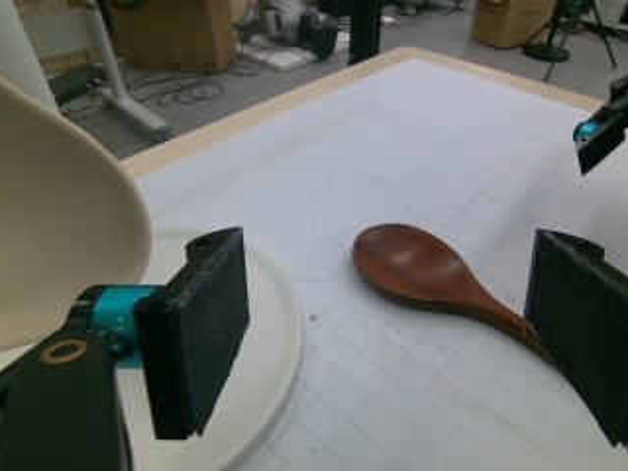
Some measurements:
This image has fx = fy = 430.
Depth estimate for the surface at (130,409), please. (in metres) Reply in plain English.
0.240 m or so.

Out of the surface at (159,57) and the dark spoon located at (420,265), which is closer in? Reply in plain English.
The dark spoon located at (420,265) is the nearer one.

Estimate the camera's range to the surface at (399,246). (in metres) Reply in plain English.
It's about 0.329 m away.

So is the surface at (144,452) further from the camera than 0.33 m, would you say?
no

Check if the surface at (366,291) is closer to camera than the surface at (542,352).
no

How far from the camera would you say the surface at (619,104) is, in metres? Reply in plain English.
The depth is 0.275 m.

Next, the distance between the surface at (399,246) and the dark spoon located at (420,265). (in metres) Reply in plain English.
Best guess: 0.025 m.

